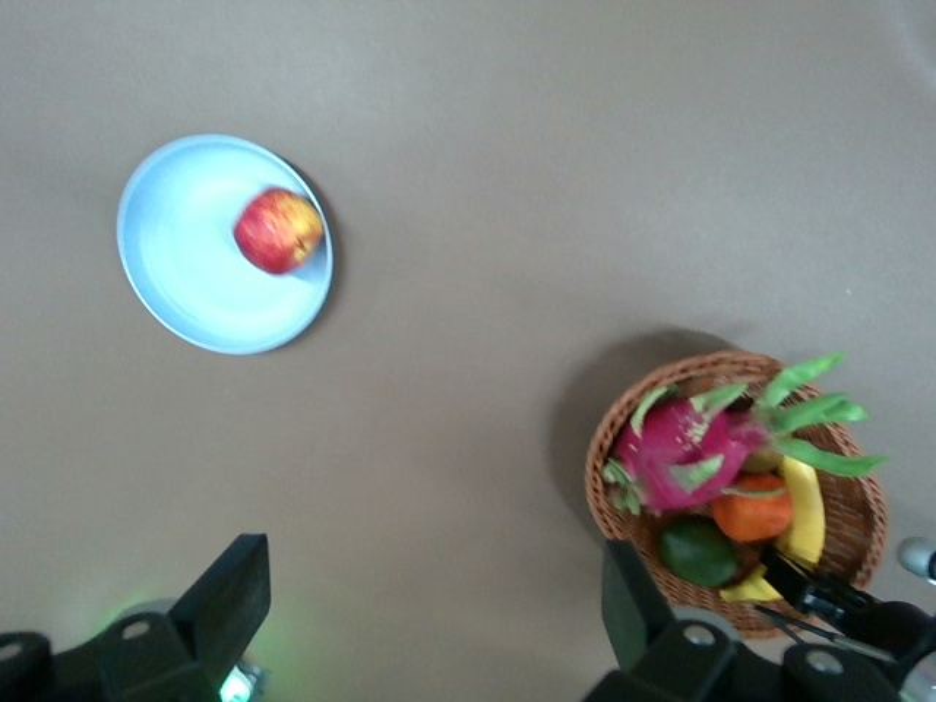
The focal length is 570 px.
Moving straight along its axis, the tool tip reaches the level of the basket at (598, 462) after 349 mm.
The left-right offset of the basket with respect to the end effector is 125 mm right.
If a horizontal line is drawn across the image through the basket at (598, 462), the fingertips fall below it.
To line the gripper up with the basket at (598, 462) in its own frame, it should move 125 mm right and 65 mm down.
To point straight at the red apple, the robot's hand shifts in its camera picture up.
